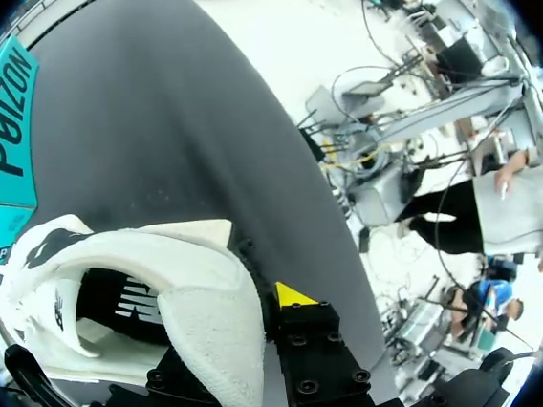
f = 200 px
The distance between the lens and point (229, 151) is 237 millimetres.
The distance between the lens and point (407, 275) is 1337 millimetres.
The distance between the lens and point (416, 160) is 1469 millimetres.
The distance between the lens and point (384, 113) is 976 millimetres.
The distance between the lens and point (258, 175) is 245 millimetres.
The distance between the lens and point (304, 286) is 252 millimetres.
